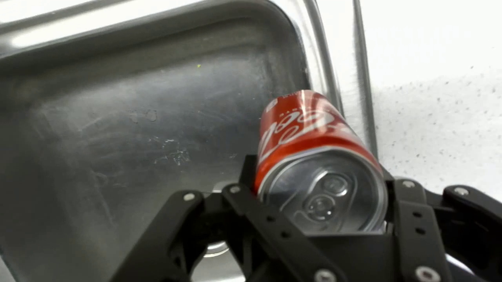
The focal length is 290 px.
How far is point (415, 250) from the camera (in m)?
0.077
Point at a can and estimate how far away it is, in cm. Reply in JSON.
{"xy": [319, 178], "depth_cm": 13.0}
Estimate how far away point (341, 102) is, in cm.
25.4
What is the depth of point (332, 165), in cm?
12.7
